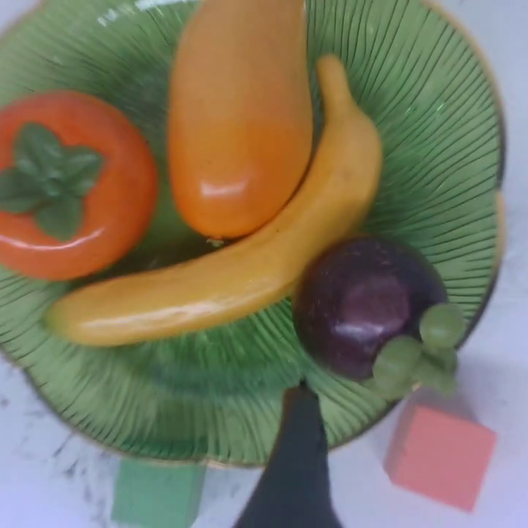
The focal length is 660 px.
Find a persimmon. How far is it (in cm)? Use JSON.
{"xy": [59, 173], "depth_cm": 29.1}
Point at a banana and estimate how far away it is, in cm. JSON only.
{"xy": [192, 295], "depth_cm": 29.8}
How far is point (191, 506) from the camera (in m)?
0.312
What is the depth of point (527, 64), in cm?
32.4
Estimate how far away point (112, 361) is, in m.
0.338
